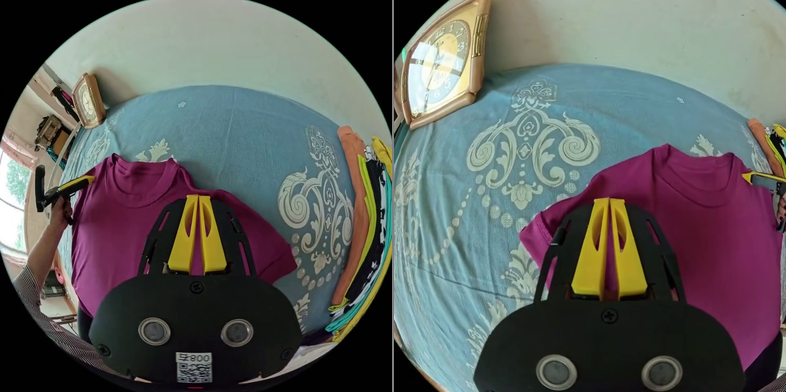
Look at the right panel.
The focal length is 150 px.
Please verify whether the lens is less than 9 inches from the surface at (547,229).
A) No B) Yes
B)
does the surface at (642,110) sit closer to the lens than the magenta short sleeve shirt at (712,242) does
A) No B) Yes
A)
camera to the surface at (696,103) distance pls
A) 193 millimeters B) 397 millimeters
B)
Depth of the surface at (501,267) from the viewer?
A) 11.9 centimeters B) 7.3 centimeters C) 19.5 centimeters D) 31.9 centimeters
C)
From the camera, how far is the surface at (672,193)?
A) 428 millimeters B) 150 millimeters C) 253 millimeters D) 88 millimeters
C)
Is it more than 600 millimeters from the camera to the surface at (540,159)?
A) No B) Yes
A)
